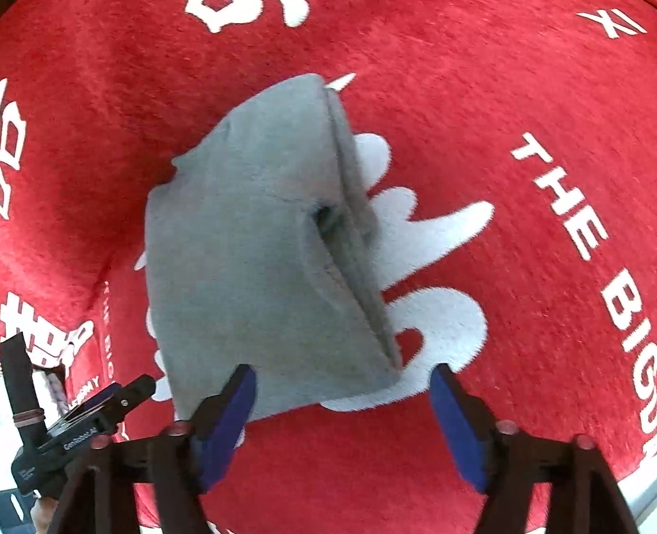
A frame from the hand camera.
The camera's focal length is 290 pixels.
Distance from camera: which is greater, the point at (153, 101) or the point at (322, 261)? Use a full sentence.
For the point at (153, 101) versus the point at (322, 261), the deeper object is the point at (153, 101).
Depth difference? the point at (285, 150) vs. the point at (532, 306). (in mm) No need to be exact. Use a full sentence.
Taking the point at (532, 306) as the reference, the point at (285, 150) is farther away by 81 mm.
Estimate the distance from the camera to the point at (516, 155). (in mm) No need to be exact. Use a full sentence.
From where the picture was taken, the point at (516, 155) is about 161 mm away.
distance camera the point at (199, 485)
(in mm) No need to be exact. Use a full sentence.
The z-distance from the camera to the point at (199, 485) is 59 mm.
